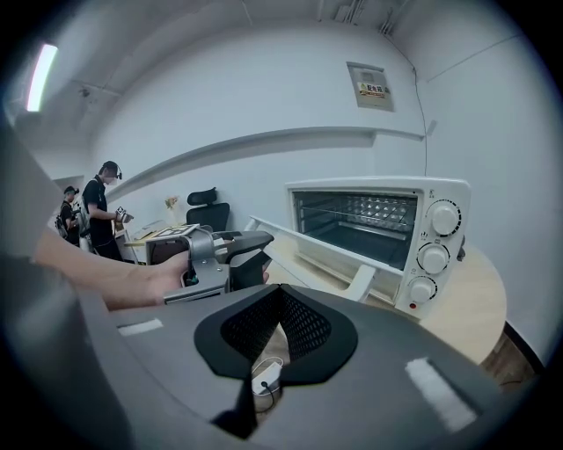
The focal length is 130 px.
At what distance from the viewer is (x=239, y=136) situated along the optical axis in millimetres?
1001

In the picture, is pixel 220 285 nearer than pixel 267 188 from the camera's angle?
Yes

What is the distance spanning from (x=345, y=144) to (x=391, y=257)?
1218 millimetres

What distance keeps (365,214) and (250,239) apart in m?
0.450

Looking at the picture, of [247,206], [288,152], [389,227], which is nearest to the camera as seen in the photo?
[389,227]

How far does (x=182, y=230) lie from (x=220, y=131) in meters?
1.233

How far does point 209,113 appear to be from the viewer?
942 millimetres

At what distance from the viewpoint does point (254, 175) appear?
1.224 metres

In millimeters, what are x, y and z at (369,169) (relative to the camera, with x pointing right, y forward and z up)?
(873, 1151, 524)

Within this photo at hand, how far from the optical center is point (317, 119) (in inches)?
36.65

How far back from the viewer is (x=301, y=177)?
3.990ft

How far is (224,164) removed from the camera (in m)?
1.201

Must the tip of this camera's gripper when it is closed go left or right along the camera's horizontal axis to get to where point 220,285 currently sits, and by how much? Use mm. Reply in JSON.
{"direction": "left", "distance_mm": 49}

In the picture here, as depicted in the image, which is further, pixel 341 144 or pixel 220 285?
pixel 341 144

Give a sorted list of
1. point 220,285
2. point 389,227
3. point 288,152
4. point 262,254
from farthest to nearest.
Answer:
point 288,152 > point 389,227 > point 262,254 > point 220,285

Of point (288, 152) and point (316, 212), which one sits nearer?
point (316, 212)

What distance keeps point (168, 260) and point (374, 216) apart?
56.1cm

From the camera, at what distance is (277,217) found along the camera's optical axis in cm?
133.4

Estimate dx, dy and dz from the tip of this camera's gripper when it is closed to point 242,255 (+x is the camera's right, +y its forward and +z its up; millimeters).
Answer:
(-55, 91, 0)

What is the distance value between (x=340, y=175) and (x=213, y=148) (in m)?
1.280

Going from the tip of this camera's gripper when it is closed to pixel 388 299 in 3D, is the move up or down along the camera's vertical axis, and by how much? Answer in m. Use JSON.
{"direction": "down", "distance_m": 0.110}

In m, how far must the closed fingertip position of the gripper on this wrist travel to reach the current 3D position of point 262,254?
0.110

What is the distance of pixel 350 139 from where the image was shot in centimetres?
108.2

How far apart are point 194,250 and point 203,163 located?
143.3cm

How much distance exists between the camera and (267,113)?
3.077ft

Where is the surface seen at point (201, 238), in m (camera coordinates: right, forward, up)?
(-0.097, 0.145, -0.021)

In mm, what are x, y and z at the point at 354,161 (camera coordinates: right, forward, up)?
(708, 1140, 585)
